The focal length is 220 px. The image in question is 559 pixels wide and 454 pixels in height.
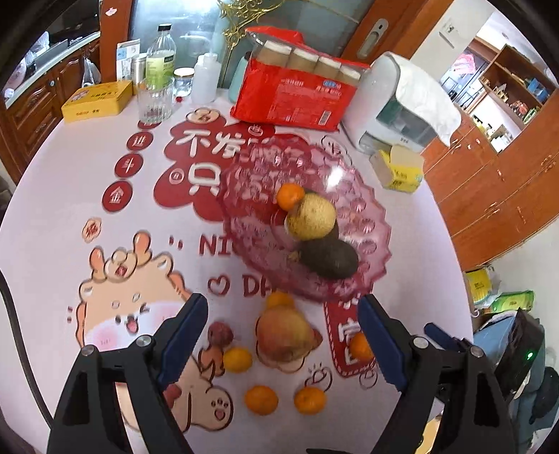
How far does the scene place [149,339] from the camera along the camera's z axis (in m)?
0.068

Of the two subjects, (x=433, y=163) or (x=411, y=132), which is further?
(x=433, y=163)

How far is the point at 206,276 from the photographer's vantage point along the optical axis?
27.2cm

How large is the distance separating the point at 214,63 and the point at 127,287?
475 mm

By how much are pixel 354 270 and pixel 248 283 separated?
14.1 cm

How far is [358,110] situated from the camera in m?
0.502

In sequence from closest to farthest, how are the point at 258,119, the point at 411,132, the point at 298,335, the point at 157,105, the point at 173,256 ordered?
the point at 298,335 < the point at 173,256 < the point at 157,105 < the point at 258,119 < the point at 411,132

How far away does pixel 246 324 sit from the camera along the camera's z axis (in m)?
0.258

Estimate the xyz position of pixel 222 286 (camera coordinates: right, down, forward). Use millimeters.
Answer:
(-74, 77, 273)

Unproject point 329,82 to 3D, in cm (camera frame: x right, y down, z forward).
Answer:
(11.3, -32.7, 40.9)

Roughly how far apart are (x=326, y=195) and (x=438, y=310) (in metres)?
0.381

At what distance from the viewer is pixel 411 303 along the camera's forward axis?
0.367 metres

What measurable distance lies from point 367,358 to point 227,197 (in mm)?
293

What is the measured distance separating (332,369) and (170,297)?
0.803ft

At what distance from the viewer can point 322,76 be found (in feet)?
1.321

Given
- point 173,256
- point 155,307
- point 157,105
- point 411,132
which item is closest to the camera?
point 155,307

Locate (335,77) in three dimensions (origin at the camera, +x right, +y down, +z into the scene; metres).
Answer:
(0.129, -0.352, 0.413)

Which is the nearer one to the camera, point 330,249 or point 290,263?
point 330,249

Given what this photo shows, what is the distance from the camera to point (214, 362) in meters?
0.219

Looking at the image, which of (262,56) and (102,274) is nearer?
(102,274)

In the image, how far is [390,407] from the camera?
244 mm

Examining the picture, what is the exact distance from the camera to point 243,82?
1.245ft

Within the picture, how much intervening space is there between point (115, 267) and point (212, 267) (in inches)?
5.48
